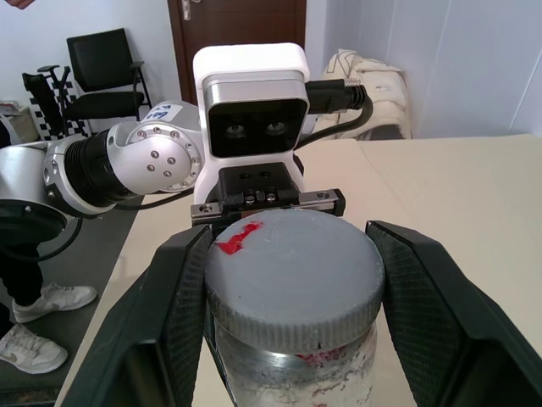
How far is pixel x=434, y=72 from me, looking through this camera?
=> ~1003 millimetres
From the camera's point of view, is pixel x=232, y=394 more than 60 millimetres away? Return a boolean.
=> true
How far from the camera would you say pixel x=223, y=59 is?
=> ~125 millimetres
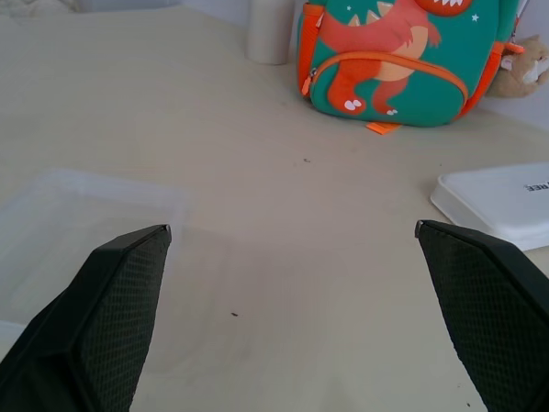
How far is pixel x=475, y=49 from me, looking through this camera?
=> ~442 millimetres
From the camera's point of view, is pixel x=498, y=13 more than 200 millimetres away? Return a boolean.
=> true
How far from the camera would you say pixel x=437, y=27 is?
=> ~432 millimetres
